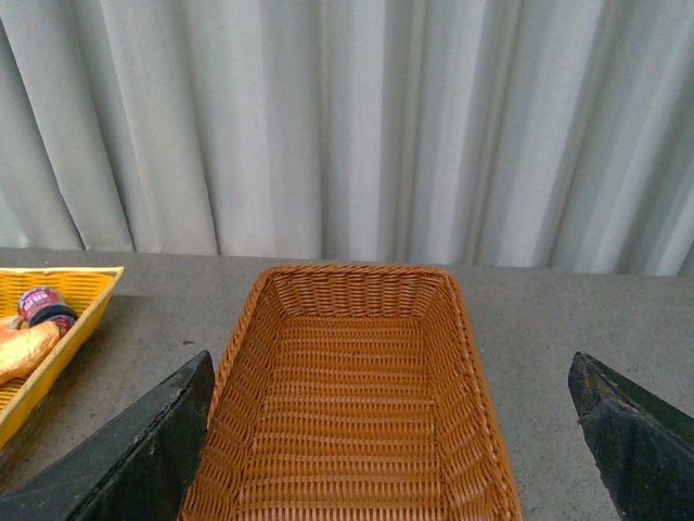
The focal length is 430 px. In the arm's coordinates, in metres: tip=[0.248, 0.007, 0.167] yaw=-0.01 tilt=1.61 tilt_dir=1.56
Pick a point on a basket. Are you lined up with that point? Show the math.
Basket: pixel (347, 403)
Spot straight below the gripper: below the image
Gap right in the image ≈ -0.012 m
Gap up in the image ≈ 0.240 m
Image right, in the arm's axes = (cos(yaw), sin(yaw)) = (cos(-0.01), sin(-0.01)) = (1.000, -0.010)
Image up, in the arm's axes = (-sin(yaw), cos(yaw)) = (0.010, 1.000)
Move = gap right × image right + gap up × image up = -0.012 × (1.000, -0.010) + 0.240 × (0.010, 1.000) = (-0.010, 0.240) m
New position = tip + move = (0.248, 0.007) + (-0.010, 0.240) = (0.238, 0.247) m
Length of the move = √((-0.010)² + 0.240²) = 0.240 m
Lined up (within 0.02 m)? 0.240 ≥ 0.02, so no
